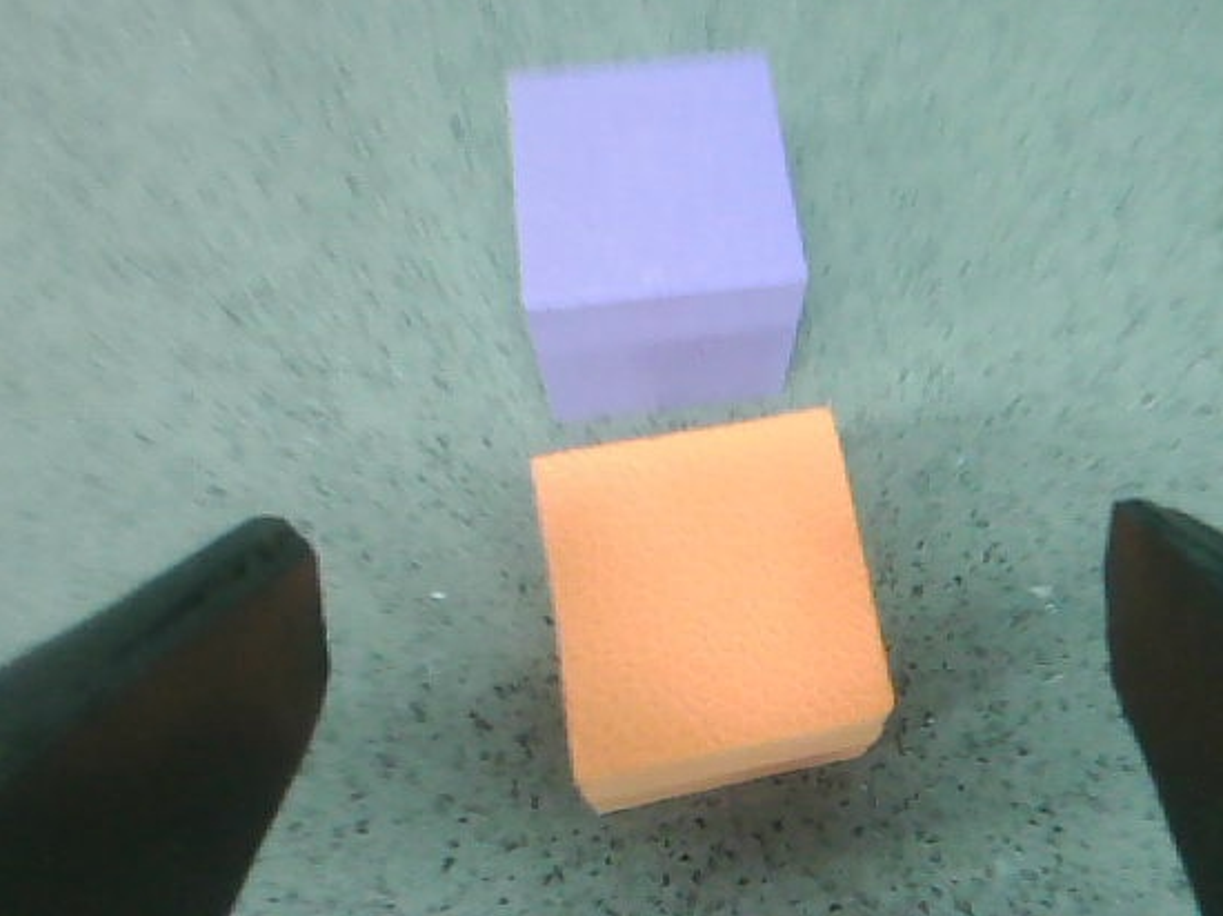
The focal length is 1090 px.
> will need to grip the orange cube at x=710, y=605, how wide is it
roughly 2.1 inches
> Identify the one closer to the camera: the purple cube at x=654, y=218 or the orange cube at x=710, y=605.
the orange cube
